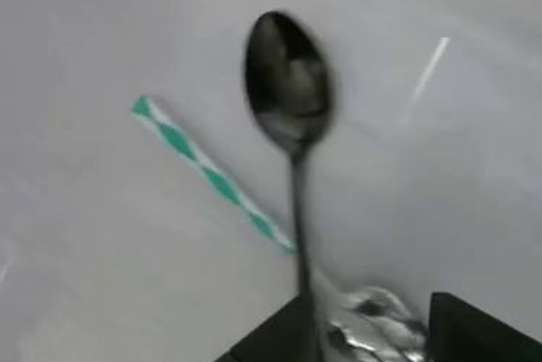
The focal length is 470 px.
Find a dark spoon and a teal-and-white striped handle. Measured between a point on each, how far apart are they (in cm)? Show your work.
Dark spoon: at (284, 61), depth ≈ 18.8 cm
Teal-and-white striped handle: at (211, 172), depth ≈ 21.7 cm
Gap in the image plane ≈ 5.5 cm
Depth gap = 21.7 - 18.8 = 2.9 cm
Straight-line distance = √(gap in the image plane² + depth gap²) = √(5.5² + 2.9²) = 6.2 cm
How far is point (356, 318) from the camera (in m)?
0.210
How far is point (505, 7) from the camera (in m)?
0.179
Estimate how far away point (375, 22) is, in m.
0.191
